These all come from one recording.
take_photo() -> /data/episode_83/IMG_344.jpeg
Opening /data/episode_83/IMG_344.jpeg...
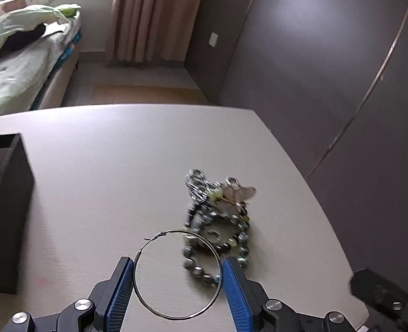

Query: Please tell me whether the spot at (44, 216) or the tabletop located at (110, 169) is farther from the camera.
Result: The tabletop located at (110, 169).
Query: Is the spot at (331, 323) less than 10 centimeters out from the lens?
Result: Yes.
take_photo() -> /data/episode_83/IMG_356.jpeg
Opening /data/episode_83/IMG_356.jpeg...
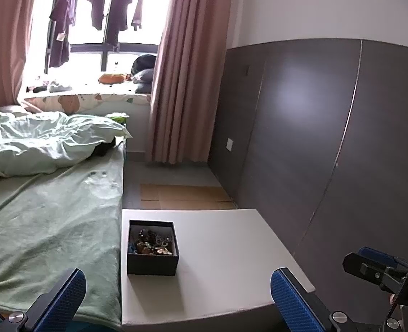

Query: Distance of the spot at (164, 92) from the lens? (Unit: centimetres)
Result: Approx. 178.1 centimeters.
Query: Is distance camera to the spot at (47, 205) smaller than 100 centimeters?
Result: Yes.
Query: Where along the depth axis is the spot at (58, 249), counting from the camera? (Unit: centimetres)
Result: Approx. 40.1 centimeters.
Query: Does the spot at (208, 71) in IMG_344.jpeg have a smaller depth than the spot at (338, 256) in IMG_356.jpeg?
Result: No.
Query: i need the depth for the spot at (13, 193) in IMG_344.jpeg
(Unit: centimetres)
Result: Approx. 12.0 centimeters.
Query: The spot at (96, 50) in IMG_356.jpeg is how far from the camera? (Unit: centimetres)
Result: Approx. 233.4 centimeters.
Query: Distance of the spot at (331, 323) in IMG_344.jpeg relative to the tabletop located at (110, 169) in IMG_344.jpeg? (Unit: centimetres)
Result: Approx. 21.3 centimeters.
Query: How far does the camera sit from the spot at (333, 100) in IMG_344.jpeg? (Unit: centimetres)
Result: Approx. 57.0 centimeters.
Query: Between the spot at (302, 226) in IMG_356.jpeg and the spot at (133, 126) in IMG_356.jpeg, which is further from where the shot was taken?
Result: The spot at (133, 126) in IMG_356.jpeg.
